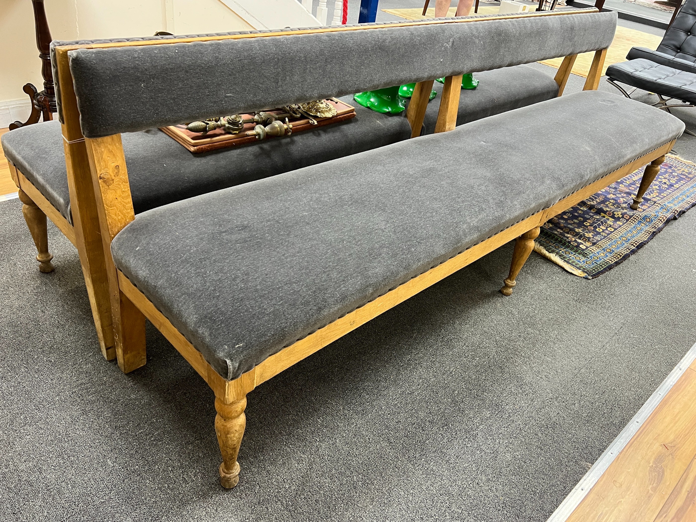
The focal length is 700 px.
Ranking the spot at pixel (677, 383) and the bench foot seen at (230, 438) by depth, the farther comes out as the spot at pixel (677, 383).
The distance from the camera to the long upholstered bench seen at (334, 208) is 2.76 m.
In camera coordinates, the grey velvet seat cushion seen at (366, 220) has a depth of 2.72 m.
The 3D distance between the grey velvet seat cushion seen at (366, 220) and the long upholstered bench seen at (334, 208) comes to 0.14 m.
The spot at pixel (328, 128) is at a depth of 3.54 m.
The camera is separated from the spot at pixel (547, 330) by 3.52 m.
